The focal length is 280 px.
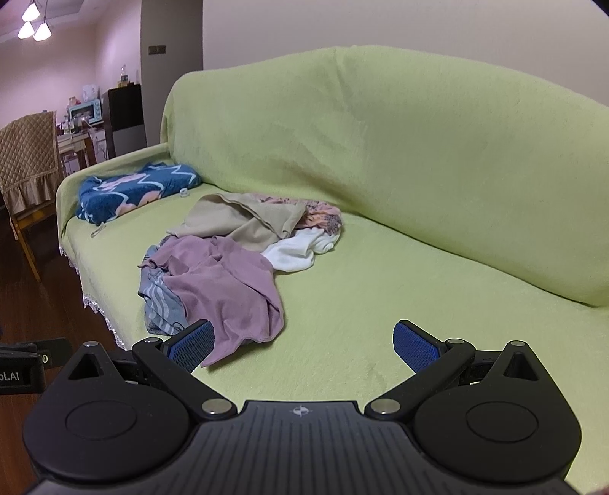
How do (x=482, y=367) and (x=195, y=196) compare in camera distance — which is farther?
(x=195, y=196)

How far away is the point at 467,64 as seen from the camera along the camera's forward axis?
0.398m

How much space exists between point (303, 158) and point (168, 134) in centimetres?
73.5

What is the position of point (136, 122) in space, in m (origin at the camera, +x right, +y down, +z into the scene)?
(-1.297, -1.081, 1.726)

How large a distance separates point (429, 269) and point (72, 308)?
4.442 feet

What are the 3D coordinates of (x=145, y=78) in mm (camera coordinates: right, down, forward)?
(-1216, -1403, 1586)

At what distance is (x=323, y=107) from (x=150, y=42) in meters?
1.989

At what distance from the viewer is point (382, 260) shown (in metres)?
0.562

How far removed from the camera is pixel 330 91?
0.603m

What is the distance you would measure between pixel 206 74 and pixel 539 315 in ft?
4.090

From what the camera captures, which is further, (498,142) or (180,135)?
(180,135)

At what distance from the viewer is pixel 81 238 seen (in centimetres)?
69.3

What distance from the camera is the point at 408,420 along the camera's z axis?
5.7 cm

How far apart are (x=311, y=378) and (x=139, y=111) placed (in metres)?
2.287

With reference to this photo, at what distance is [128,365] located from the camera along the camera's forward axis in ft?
0.258

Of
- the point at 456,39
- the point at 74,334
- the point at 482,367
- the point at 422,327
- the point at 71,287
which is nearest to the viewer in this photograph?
the point at 482,367

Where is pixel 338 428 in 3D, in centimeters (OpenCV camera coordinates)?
(0.7, 3.4, 5.2)

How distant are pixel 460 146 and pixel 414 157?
0.348 ft

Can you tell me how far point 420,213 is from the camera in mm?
591

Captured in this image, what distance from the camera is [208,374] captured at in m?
0.340

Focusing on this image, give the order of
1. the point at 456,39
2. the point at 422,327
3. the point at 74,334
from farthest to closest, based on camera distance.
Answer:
the point at 74,334 → the point at 456,39 → the point at 422,327

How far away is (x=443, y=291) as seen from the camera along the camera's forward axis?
480 millimetres

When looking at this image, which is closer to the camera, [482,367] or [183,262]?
[482,367]
